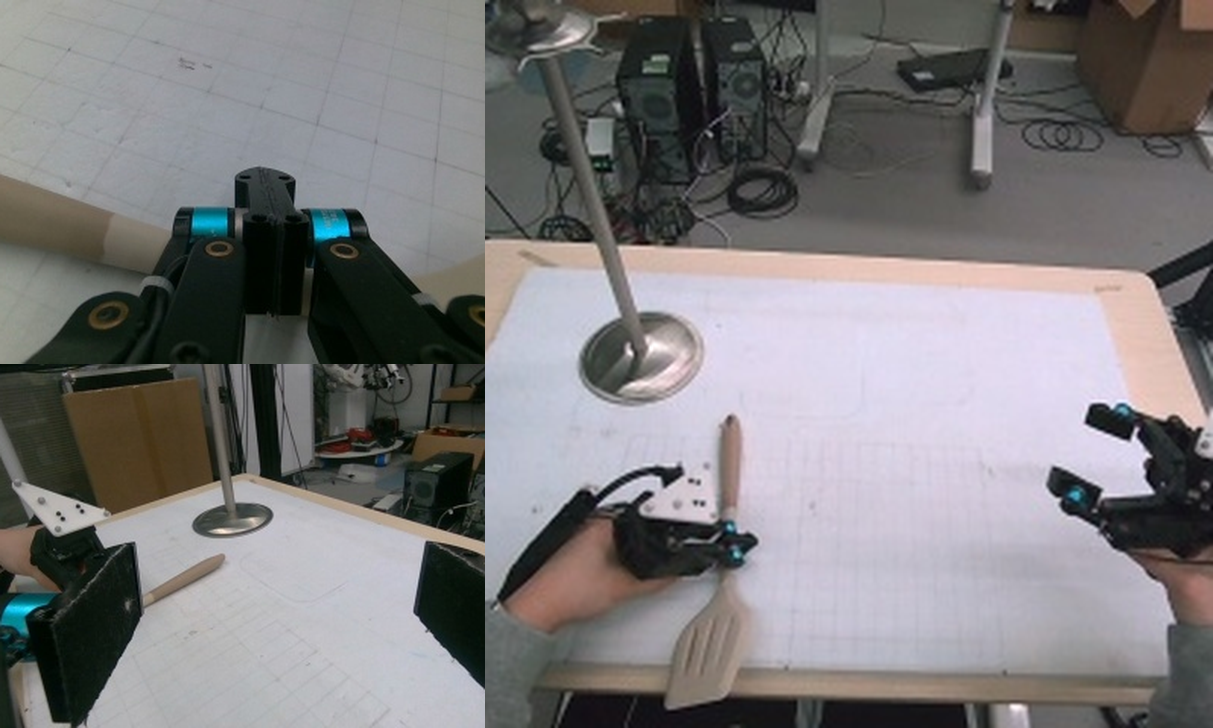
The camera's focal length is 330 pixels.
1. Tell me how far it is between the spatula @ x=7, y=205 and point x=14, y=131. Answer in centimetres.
4.2 cm.
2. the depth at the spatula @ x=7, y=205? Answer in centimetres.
10.1 cm.
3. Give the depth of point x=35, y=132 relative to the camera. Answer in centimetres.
12.8 cm.
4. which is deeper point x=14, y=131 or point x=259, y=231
Point x=14, y=131.
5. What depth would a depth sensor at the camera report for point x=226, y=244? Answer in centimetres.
7.1 cm.
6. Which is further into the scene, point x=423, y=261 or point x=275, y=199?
Point x=423, y=261.
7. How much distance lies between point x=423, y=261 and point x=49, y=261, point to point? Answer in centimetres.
12.5 cm.
